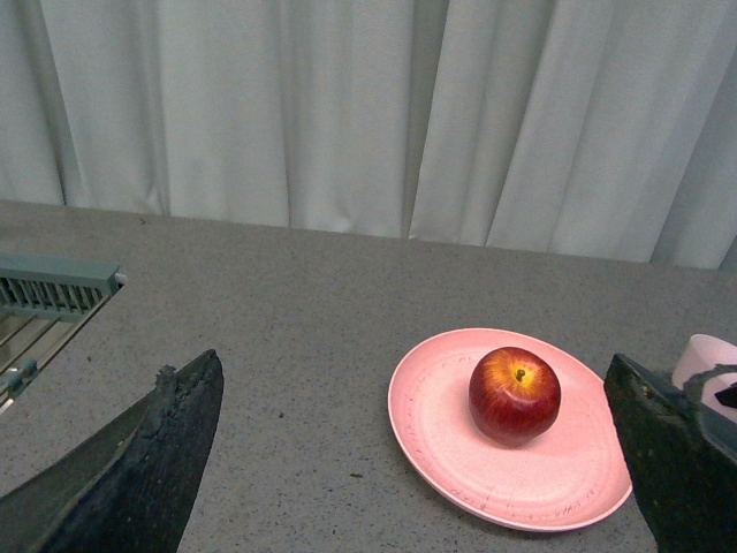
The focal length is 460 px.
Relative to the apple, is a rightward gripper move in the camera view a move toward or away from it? toward
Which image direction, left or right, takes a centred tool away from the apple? left
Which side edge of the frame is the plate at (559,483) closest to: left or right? right
